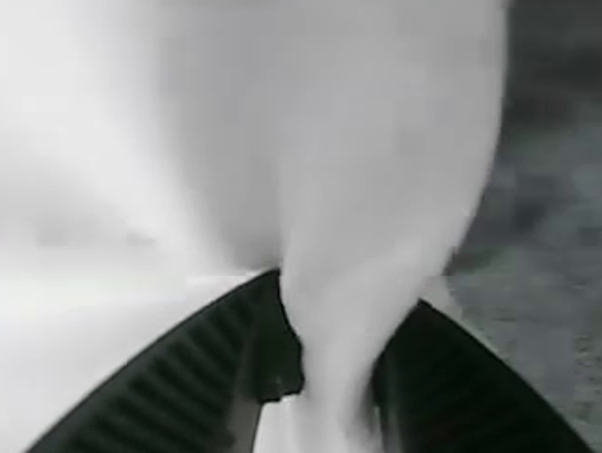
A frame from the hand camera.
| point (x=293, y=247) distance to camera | 13 centimetres |
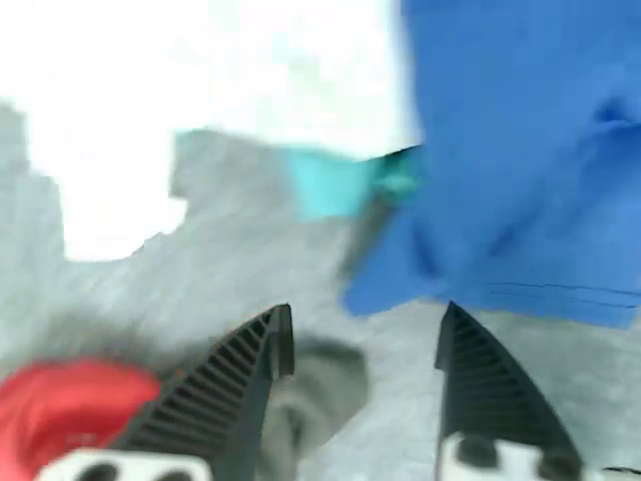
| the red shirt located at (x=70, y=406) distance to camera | 23 centimetres |
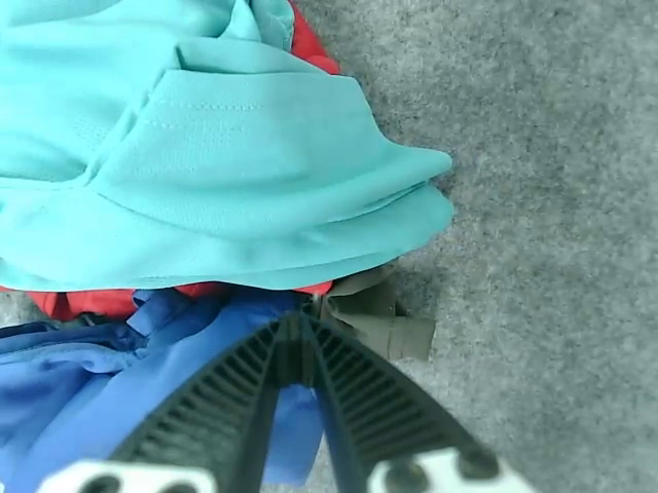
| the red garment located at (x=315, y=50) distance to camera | 20 centimetres |
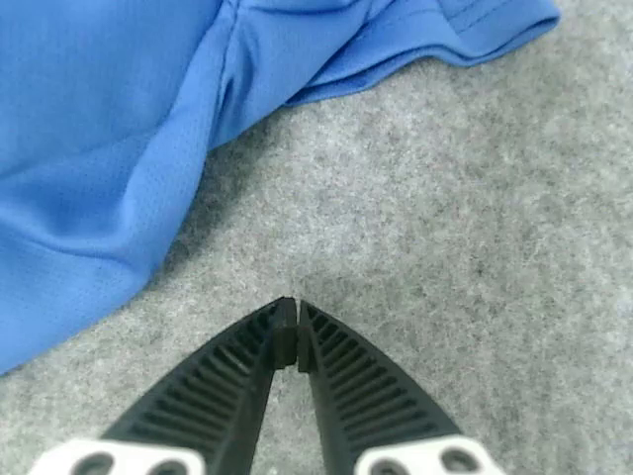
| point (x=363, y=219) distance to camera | 14 centimetres |
